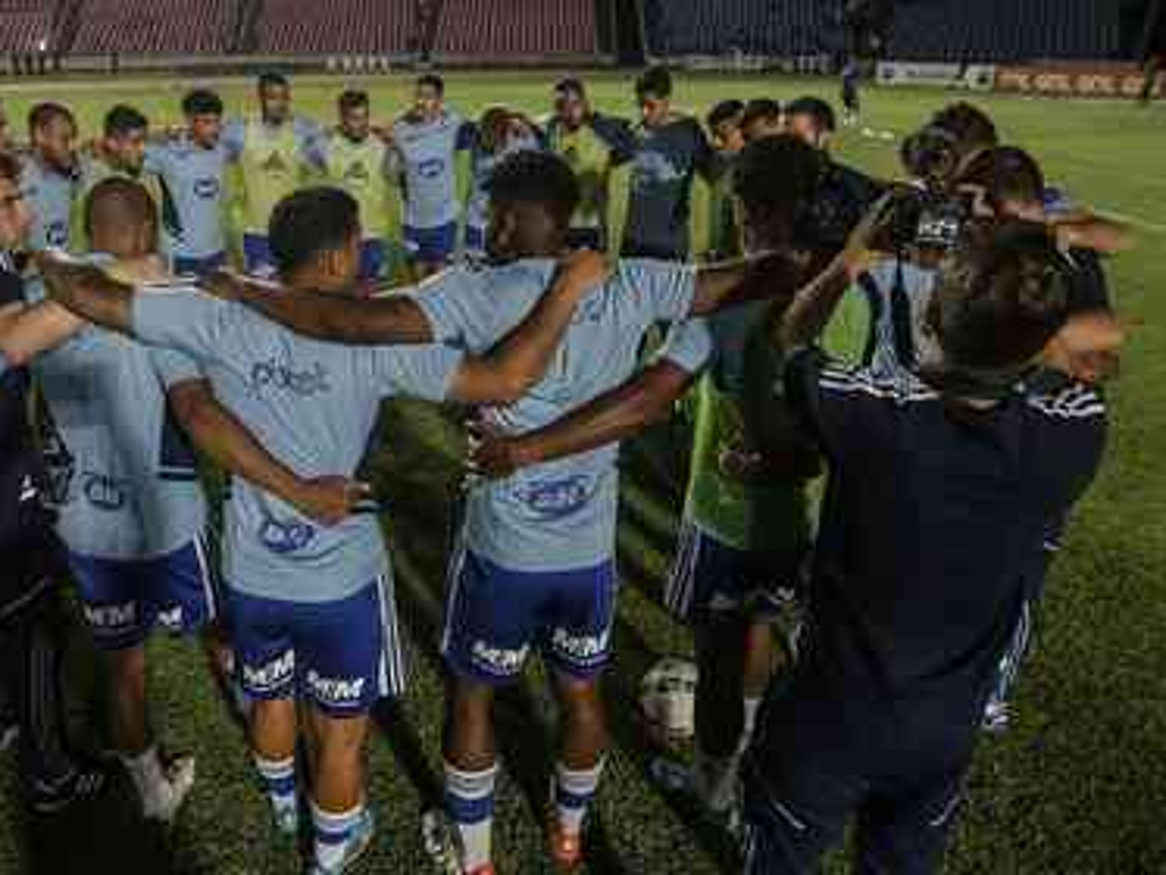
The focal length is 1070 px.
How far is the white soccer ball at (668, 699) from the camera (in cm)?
476.2
